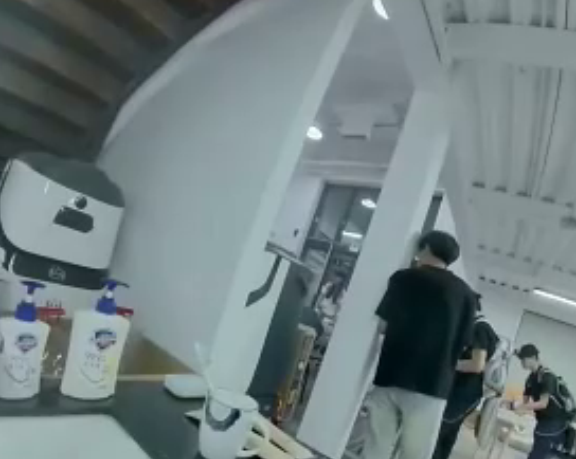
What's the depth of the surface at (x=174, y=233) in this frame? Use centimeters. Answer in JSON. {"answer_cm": 137.6}
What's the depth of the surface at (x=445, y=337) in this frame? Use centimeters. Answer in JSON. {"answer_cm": 133.1}
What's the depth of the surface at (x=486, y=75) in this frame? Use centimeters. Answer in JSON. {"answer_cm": 193.2}
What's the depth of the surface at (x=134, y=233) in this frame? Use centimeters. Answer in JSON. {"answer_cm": 158.8}
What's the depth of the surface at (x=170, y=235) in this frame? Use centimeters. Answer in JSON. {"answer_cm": 138.7}
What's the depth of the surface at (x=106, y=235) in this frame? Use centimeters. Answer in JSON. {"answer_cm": 141.3}
